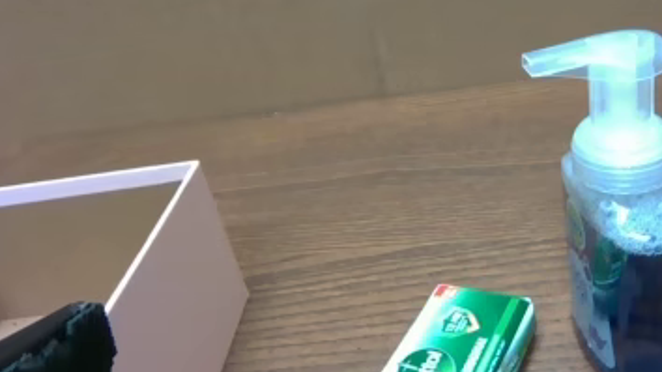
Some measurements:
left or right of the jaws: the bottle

Right

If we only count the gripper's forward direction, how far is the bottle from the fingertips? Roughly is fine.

13 cm

